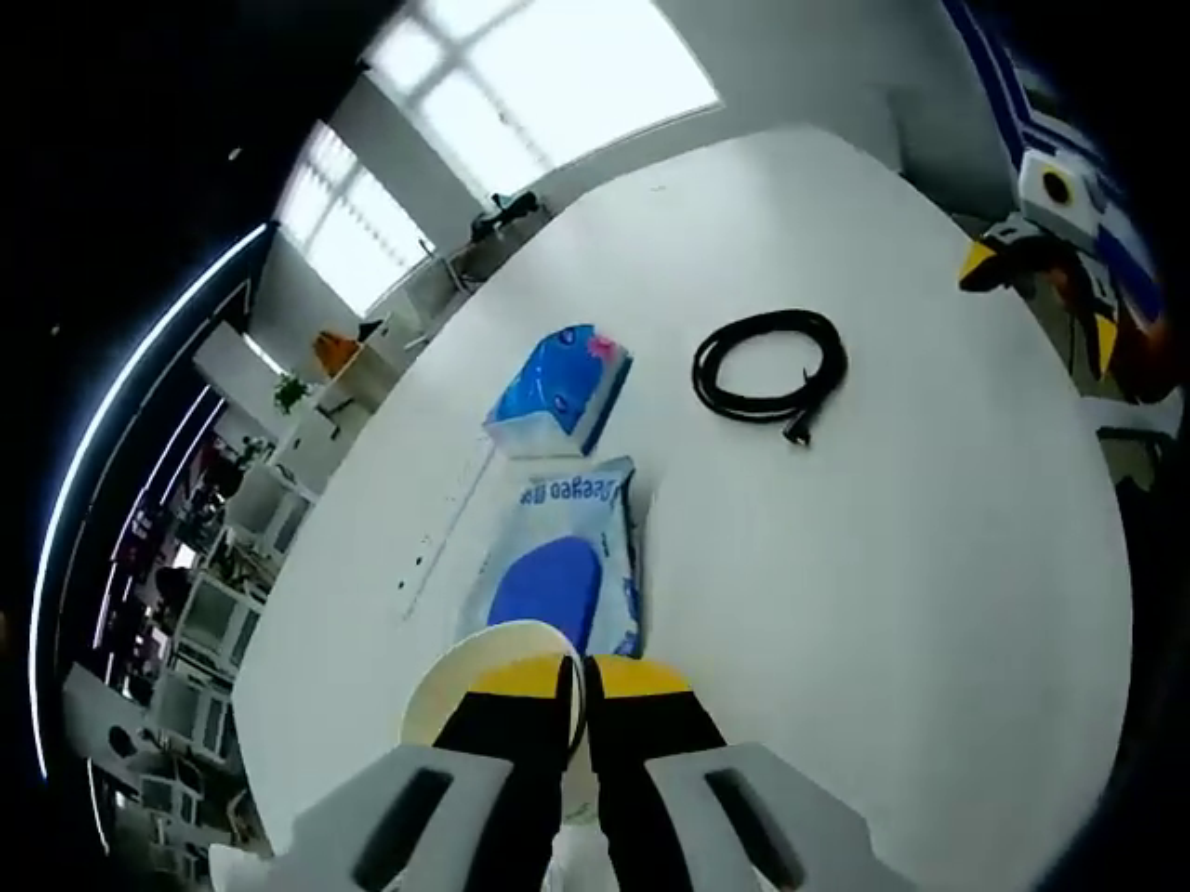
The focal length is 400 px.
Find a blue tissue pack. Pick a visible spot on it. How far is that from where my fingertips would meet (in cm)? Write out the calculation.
Where the fingertips would meet: at (580, 622), depth ≈ 12.4 cm
Blue tissue pack: at (551, 413), depth ≈ 32.9 cm
Forward = object depth − fingertip depth = 32.9 − 12.4 = 20.5 cm
Right of the fingertips ≈ -2.9 cm
Down from the fingertips ≈ -9.9 cm
Straight-line distance = √(forward² + right² + down²) = √(20.5² + (-2.9)² + (-9.9)²) = 22.9 cm
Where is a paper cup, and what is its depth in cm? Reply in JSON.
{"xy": [497, 645], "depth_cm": 13.1}
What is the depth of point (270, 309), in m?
4.161
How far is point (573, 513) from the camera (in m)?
0.282
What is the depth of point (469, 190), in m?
2.356
